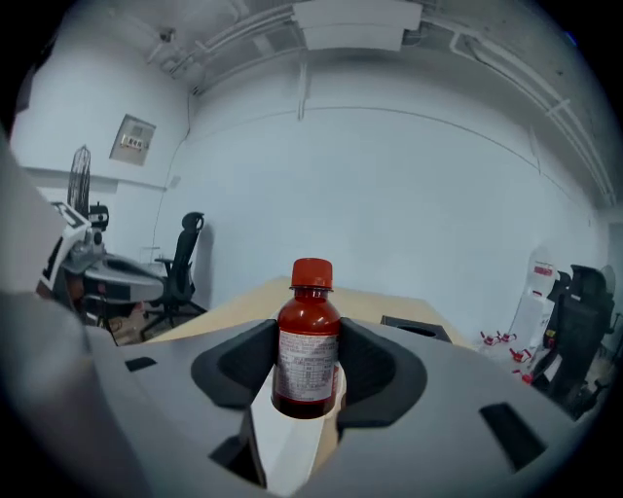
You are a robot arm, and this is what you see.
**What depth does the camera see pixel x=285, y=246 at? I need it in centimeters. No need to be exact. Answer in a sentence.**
It's about 109 centimetres away.

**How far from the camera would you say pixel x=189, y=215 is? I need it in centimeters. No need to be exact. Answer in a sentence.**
Its depth is about 98 centimetres.

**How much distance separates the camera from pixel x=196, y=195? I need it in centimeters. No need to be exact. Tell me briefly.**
Looks like 132 centimetres.

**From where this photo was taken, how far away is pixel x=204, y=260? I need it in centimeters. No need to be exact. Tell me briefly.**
133 centimetres, roughly.

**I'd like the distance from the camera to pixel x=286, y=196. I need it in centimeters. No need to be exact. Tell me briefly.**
Depth: 107 centimetres.

